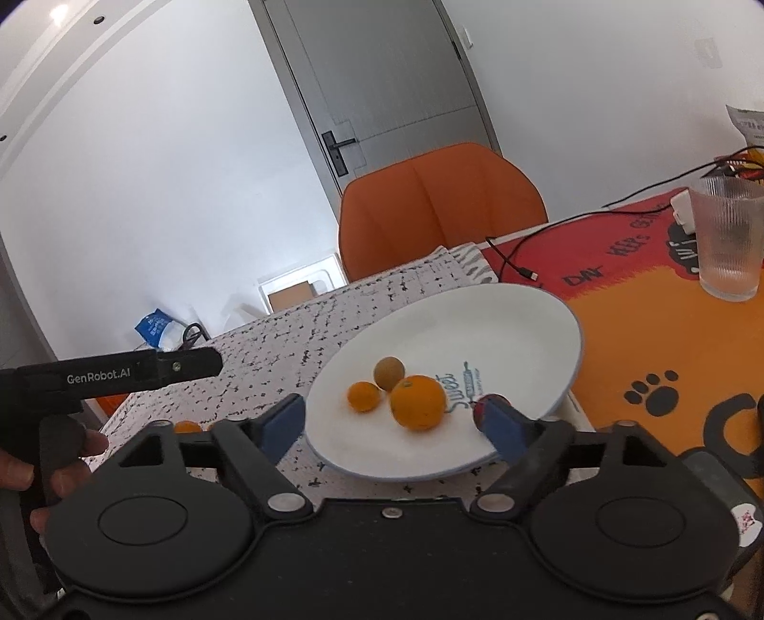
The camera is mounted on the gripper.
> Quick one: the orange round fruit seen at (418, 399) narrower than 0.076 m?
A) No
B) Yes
B
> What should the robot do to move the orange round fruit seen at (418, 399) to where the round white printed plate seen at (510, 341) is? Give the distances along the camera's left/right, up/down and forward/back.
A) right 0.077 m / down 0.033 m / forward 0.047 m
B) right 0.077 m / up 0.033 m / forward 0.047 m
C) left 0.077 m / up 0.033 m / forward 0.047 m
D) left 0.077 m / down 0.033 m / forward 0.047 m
B
